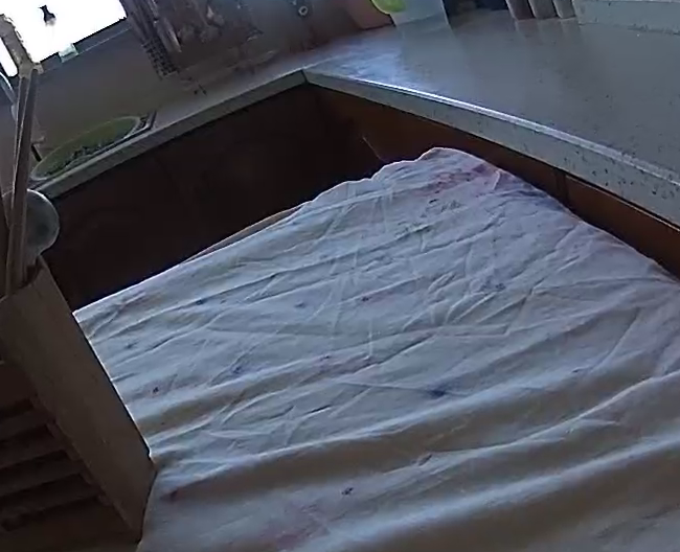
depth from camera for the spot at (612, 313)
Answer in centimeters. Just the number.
33.5
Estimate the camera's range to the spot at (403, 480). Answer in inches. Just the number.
10.9
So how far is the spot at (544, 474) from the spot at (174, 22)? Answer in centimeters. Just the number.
156.7
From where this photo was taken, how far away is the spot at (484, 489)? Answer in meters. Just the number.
0.256
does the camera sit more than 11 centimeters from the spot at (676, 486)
yes
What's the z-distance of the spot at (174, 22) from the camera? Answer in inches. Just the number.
60.7
